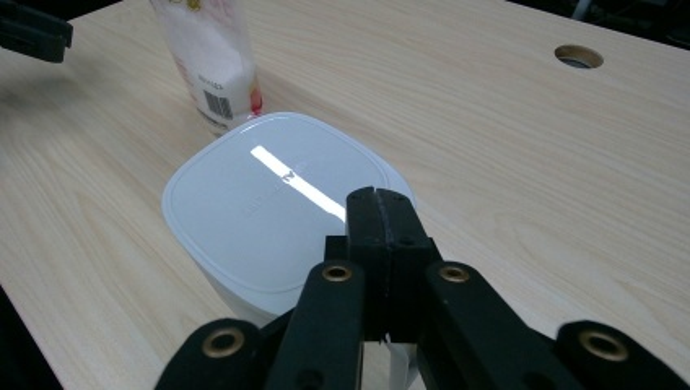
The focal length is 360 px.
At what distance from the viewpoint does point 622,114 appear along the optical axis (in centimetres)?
32.7

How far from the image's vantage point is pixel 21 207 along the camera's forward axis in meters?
0.27

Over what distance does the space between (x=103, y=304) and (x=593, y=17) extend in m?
1.92

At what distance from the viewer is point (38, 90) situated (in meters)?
0.37

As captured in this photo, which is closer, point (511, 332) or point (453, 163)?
point (511, 332)

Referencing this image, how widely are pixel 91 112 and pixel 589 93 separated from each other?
0.49 m

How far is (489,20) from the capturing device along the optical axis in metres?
0.44

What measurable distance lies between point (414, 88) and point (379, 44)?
3.59 inches

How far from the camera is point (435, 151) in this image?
0.30 m

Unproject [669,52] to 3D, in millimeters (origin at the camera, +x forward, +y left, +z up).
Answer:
(390, -360, 157)

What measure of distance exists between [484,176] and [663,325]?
0.14 meters

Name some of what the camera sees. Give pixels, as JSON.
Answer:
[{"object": "white lid", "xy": [269, 195]}]

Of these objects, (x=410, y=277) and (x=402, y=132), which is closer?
(x=410, y=277)

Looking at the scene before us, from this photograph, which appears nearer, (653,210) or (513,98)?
(653,210)

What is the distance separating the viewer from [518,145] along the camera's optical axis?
304 millimetres

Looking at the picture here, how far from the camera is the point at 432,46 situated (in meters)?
0.41

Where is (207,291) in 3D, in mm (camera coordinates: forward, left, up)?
(227, 88, -63)

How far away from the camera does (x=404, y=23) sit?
44.0 centimetres
